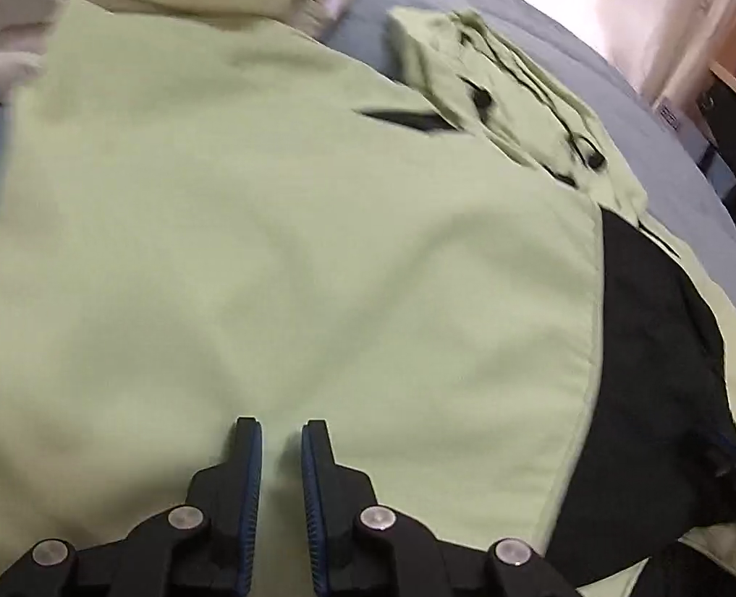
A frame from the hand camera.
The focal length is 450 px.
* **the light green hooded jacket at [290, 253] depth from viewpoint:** 15 centimeters.
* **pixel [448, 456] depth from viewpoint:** 14 centimeters.
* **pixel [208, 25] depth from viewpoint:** 18 centimeters.
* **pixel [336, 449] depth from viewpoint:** 12 centimeters.
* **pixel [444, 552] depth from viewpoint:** 7 centimeters.
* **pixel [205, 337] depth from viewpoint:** 12 centimeters.
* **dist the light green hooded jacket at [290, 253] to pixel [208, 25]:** 14 centimeters.
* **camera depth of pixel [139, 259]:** 12 centimeters.
